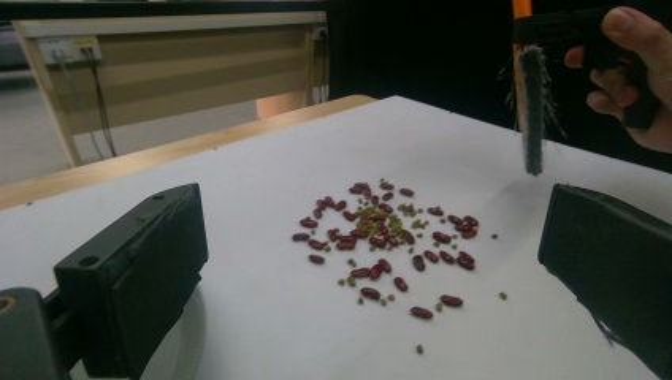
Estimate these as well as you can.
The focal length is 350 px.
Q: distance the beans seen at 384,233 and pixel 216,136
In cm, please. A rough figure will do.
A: 34 centimeters
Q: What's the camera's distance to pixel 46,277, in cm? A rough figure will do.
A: 26 centimeters
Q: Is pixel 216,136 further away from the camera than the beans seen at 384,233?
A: yep
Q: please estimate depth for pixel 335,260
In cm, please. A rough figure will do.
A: 29 centimeters
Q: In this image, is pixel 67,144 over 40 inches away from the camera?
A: yep
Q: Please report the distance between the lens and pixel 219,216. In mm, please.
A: 335 millimeters
